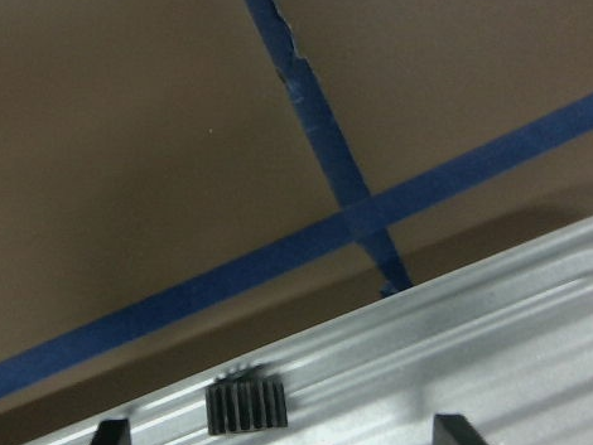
Query: Distance from the jaw tips to the ribbed metal tray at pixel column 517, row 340 along the approach axis?
Result: 0.5 inches
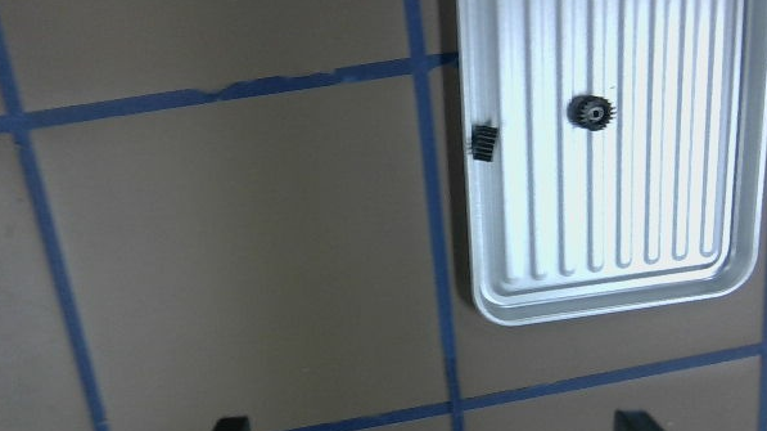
Query: Distance from the jaw tips to the ribbed metal tray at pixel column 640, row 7 along the approach axis?
Result: 9.0 inches
